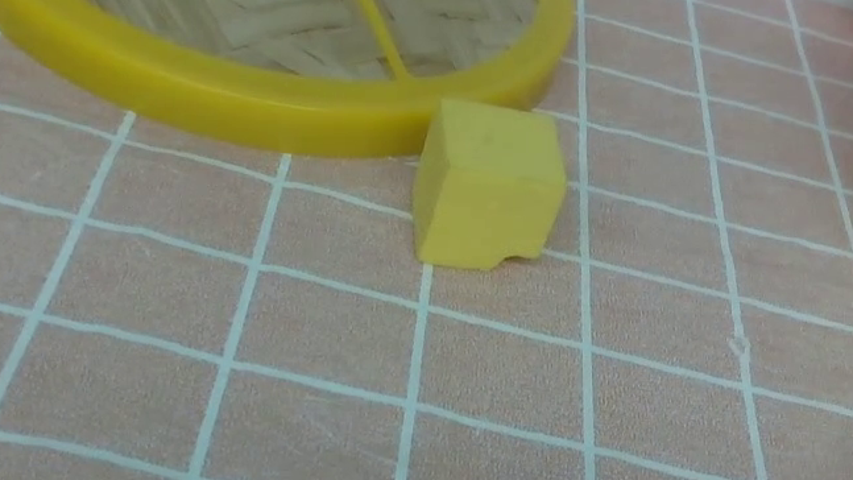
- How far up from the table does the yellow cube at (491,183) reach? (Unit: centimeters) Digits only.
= 3.3
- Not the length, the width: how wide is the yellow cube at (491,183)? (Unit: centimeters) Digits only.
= 4.2
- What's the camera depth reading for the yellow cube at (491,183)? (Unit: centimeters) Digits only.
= 32.6
